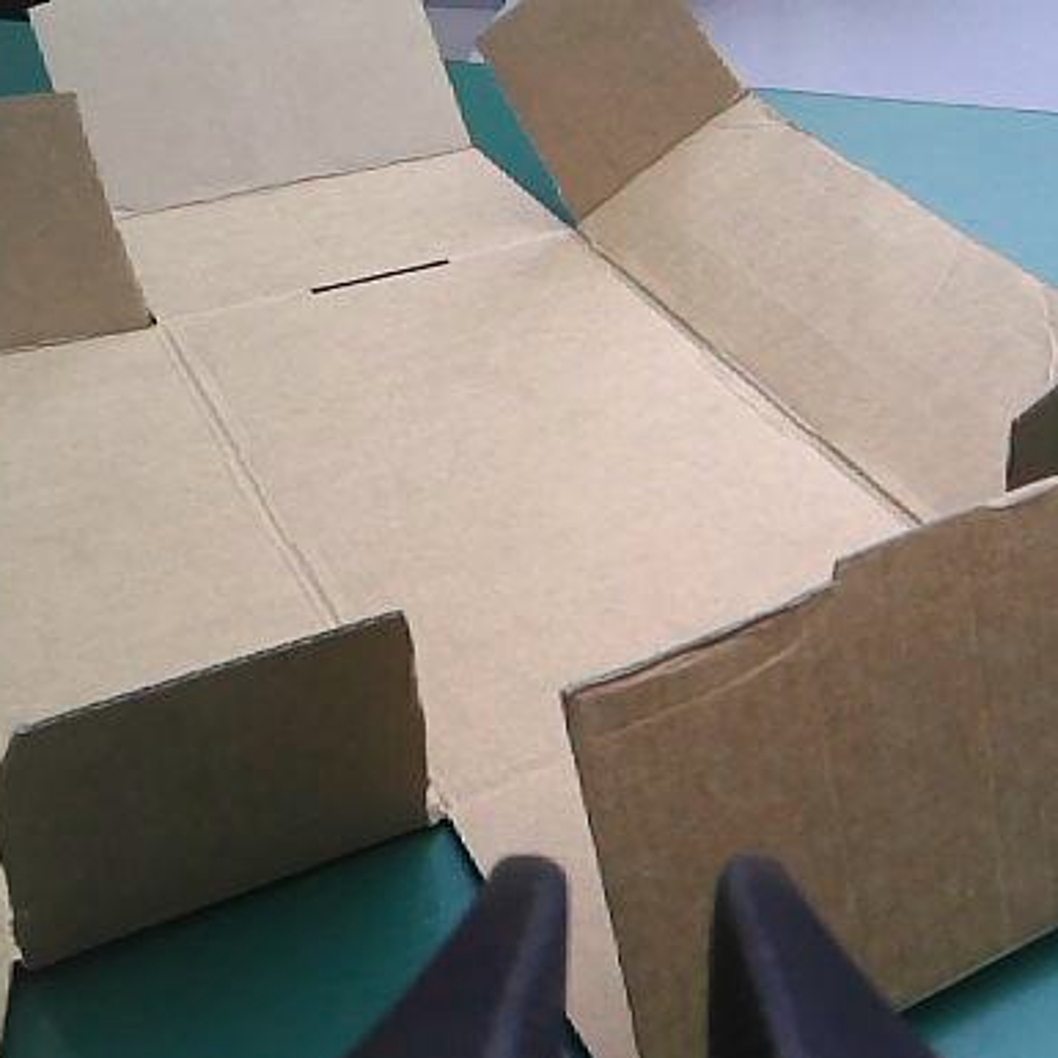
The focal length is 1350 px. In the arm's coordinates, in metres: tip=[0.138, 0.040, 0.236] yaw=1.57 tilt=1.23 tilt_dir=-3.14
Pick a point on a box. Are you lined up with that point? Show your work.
Box: at (317, 501)
Going straight down, the gripper lands: below the picture
Offset right in the picture ~ -0.100 m
Offset up in the picture ~ 0.280 m
Picture right, in the arm's axes = (cos(yaw), sin(yaw)) = (cos(1.57), sin(1.57)) = (0.001, 1.000)
Picture up, in the arm's axes = (-sin(yaw), cos(yaw)) = (-1.000, 0.001)
Move = offset right * picture right + offset up * picture up = -0.100 * (0.001, 1.000) + 0.280 * (-1.000, 0.001) = (-0.280, -0.100) m
Goal = tip + move = (0.138, 0.040) + (-0.280, -0.100) = (-0.142, -0.060) m
Length of the move = sqrt((-0.280)**2 + (-0.100)**2) = 0.297 m
Lined up (within 0.02 m)? 0.297 >= 0.02, so no
